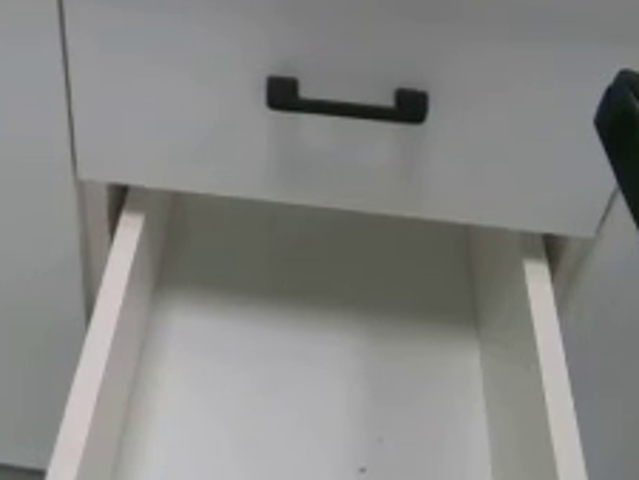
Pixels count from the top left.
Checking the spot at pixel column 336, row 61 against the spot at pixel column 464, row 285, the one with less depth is the spot at pixel column 336, row 61.
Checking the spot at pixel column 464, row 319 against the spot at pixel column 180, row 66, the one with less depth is the spot at pixel column 180, row 66.
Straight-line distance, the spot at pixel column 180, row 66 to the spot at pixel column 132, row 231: 6.1 inches.
